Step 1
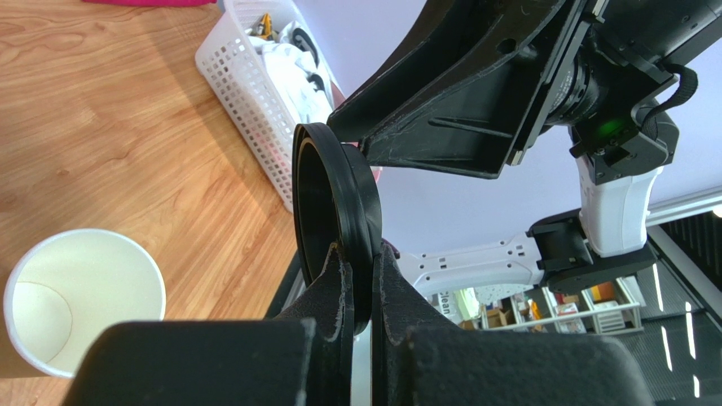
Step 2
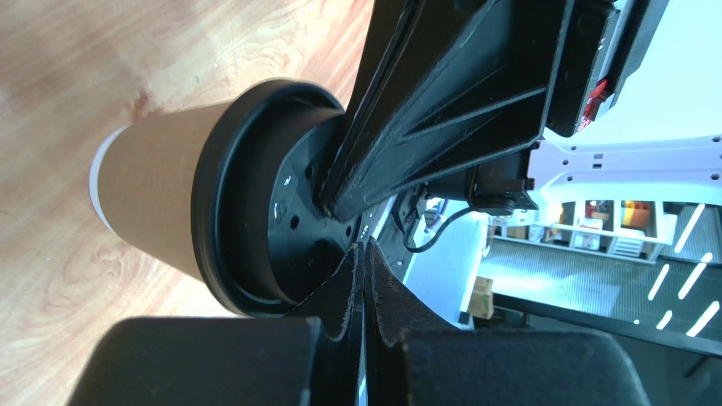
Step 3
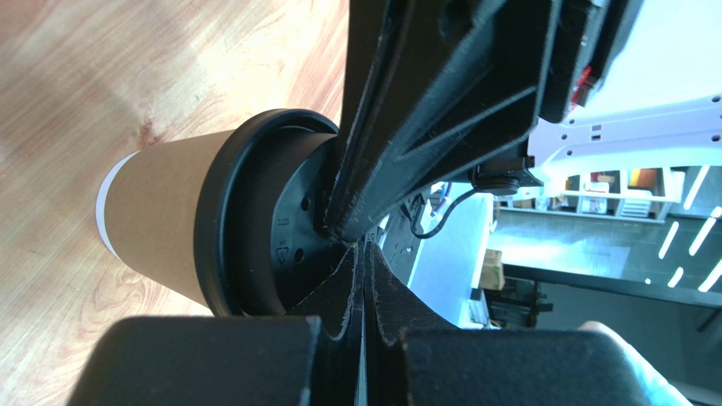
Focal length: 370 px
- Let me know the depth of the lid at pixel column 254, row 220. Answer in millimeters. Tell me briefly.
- Close to 108 mm.
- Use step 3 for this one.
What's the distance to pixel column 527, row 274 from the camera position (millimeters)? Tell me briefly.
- Maybe 4111 mm.
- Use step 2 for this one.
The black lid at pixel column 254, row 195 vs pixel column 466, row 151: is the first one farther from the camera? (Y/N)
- N
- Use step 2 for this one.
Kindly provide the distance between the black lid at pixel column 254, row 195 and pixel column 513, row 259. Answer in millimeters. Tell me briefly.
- It's about 4532 mm.
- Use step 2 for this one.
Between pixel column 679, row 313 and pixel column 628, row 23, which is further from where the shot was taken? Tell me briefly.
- Pixel column 679, row 313 sits farther back.
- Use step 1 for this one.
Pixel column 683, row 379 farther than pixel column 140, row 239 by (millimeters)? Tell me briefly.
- Roughly 3170 mm.
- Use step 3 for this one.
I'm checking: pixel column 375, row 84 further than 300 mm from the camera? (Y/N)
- N
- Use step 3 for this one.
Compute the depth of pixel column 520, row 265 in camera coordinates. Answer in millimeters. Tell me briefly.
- That's 4173 mm.
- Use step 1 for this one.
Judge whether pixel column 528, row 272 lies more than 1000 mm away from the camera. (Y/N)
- N
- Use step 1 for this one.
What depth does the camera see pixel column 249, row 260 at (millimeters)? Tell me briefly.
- Depth: 485 mm.
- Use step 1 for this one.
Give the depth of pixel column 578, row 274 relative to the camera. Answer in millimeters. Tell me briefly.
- The camera is 447 mm from pixel column 578, row 274.
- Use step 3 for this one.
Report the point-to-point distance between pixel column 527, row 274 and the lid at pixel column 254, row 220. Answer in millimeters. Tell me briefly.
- I'd say 4475 mm.
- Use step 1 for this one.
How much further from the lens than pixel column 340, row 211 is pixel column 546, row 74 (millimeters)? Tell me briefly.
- 52 mm behind.
